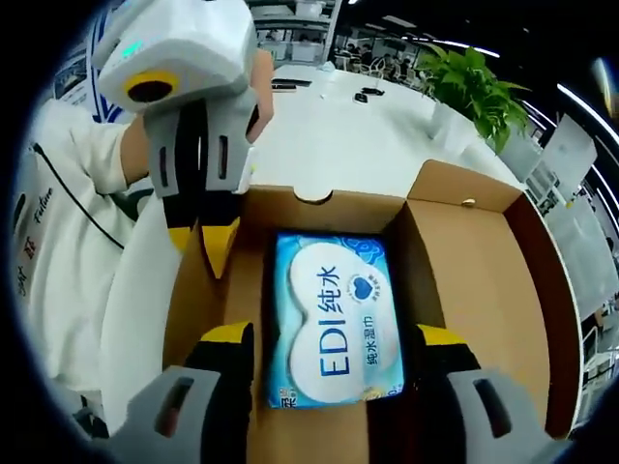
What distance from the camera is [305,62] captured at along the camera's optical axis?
149.2 centimetres

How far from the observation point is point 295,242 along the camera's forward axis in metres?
0.159

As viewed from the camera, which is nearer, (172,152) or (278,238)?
(172,152)

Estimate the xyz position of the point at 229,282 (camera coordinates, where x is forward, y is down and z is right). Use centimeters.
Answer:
(17.7, 4.6, -9.3)

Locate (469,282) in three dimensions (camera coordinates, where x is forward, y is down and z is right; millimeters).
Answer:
(115, 33, 101)

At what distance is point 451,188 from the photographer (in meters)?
0.147

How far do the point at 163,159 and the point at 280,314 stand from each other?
0.419ft

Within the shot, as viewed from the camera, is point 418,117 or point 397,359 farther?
point 418,117

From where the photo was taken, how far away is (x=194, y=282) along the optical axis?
0.107 metres

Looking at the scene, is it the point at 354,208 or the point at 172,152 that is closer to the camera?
the point at 172,152

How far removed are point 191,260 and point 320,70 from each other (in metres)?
1.397

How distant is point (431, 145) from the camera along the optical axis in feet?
1.580

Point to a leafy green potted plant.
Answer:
(474, 82)

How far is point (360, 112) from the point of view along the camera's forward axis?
1.683ft

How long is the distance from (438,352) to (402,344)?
0.198 ft

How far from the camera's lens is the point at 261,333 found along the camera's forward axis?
156mm

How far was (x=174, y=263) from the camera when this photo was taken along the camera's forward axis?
0.180 meters

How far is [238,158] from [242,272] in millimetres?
120
